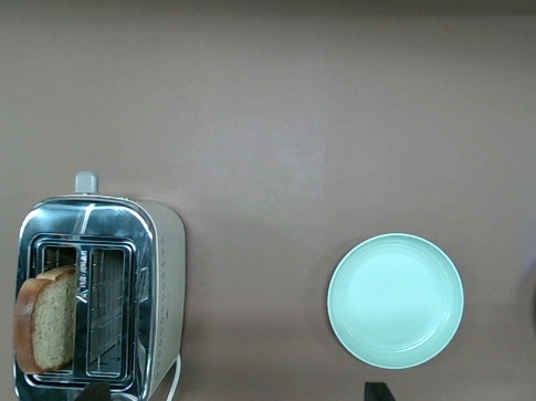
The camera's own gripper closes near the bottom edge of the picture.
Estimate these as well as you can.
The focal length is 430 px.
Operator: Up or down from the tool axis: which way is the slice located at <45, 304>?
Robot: Shift down.
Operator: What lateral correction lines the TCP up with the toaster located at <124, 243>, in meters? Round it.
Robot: Around 0.14 metres left.
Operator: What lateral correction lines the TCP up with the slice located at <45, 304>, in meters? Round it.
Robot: Around 0.22 metres left.
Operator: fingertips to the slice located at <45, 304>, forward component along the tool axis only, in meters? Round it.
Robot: Roughly 0.27 metres.
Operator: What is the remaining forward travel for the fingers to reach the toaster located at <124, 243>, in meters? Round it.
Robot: That'd be 0.30 metres.
